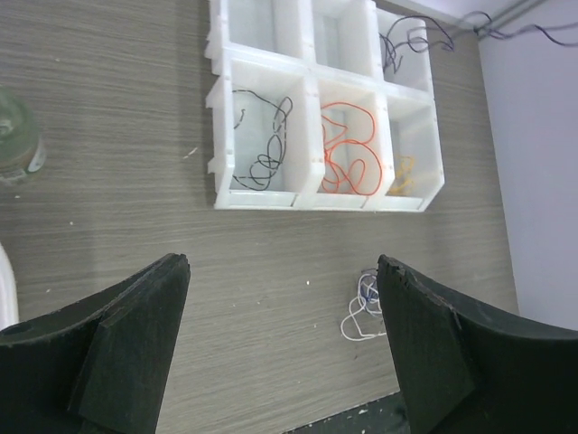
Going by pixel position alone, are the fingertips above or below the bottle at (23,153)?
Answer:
below
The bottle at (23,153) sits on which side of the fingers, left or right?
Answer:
left
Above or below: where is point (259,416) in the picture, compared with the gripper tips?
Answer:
below
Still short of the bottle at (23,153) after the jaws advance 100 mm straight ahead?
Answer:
yes
